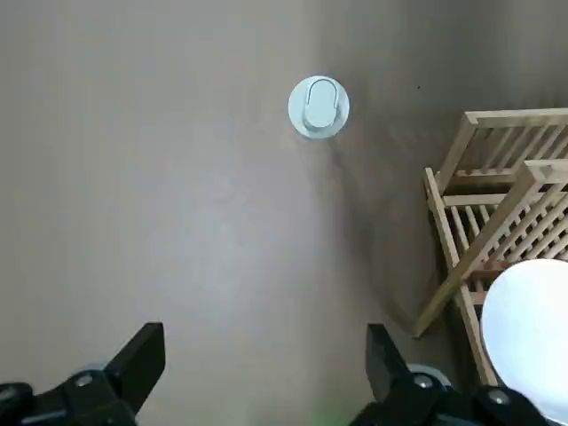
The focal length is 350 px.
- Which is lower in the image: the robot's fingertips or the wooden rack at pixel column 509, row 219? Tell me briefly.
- In the image, the robot's fingertips appear lower than the wooden rack at pixel column 509, row 219.
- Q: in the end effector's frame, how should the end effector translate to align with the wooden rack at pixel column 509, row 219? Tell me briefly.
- Slide 22.4 cm right and 2.6 cm up.
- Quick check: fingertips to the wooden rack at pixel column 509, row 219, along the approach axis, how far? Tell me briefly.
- Approximately 18.5 cm.
